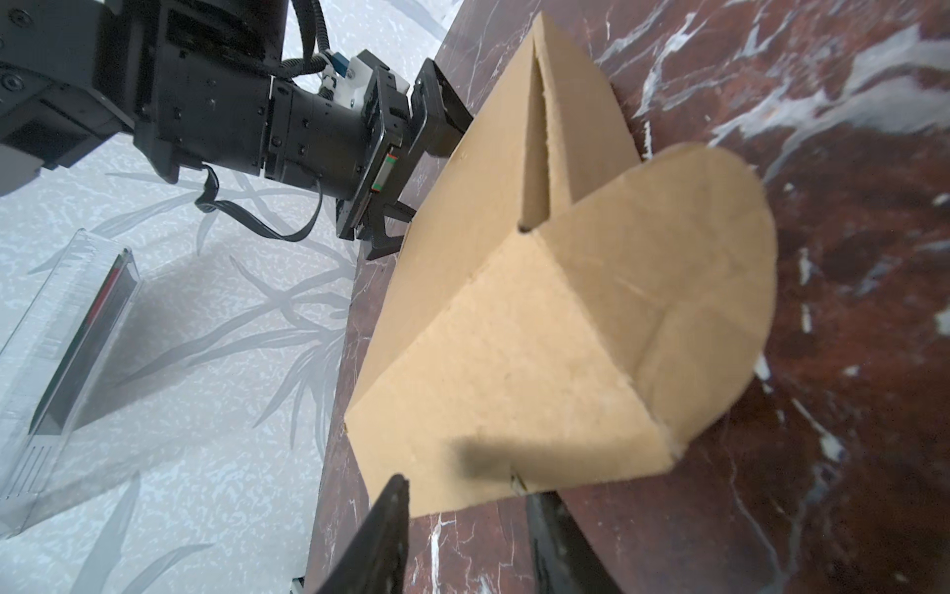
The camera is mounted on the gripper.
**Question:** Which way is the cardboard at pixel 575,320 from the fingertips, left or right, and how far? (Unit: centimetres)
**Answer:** right 2.3

